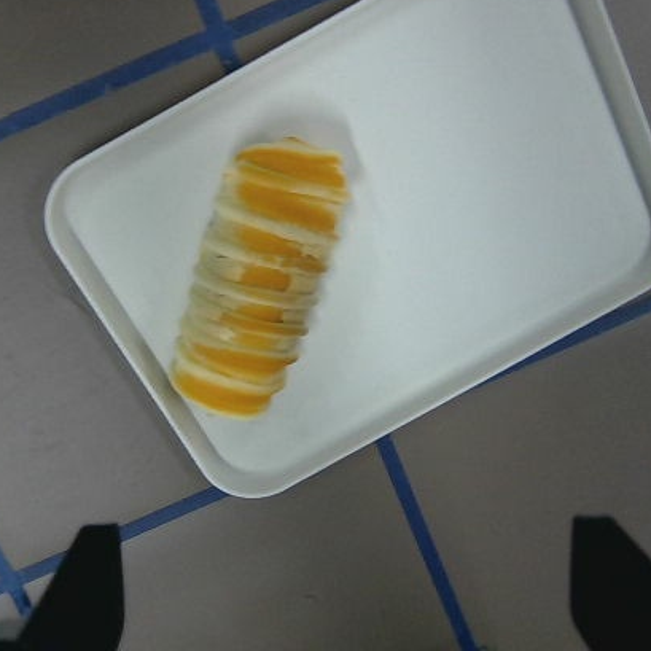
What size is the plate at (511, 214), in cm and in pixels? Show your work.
Real size ~ 30.5 cm
Opposite edges: (126, 357), (627, 75)
Apparent size = sqrt((627 - 126)**2 + (357 - 75)**2) = 575 px
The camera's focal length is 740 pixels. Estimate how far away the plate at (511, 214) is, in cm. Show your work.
Depth = focal length * real size / apparent size = 740 * 30.5 / 575 = 39.3 cm
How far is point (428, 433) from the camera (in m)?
0.443
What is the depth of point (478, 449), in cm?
44.9
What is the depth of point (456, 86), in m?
0.389
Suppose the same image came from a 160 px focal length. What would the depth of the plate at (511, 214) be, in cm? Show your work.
Depth = focal length * real size / apparent size = 160 * 30.5 / 575 = 8.5 cm
